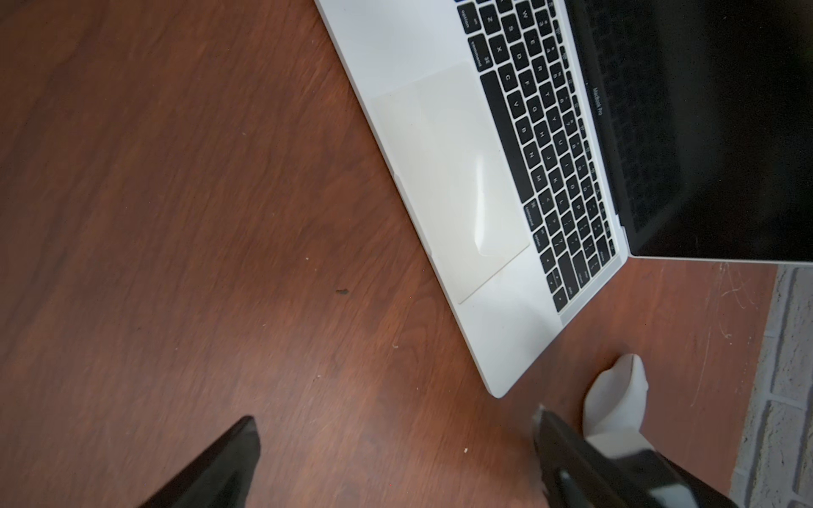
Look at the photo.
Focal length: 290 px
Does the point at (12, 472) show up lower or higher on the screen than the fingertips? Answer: Lower
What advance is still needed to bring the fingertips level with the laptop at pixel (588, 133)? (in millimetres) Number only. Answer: 220
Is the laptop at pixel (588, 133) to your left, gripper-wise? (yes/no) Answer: No
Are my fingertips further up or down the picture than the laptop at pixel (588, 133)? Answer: Down
